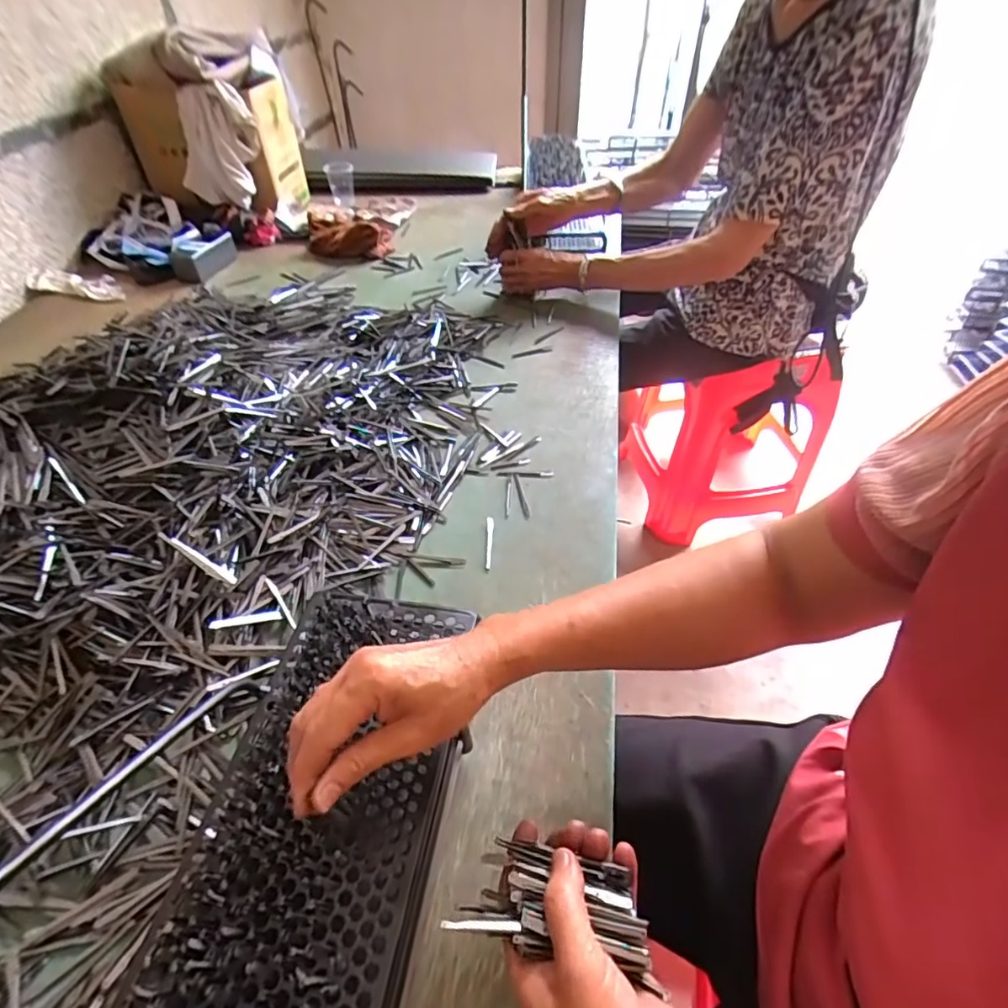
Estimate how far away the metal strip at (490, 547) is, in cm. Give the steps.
Edges: (490, 516), (488, 571)
Actual span ≈ 5.8 cm
Span in the image = √((490 − 488)² + (571 − 516)²) = 55 px
Focal length ≈ 550 px
Depth = focal length × actual span ÷ span in the image = 550 × 5.8 ÷ 55 = 58.0 cm
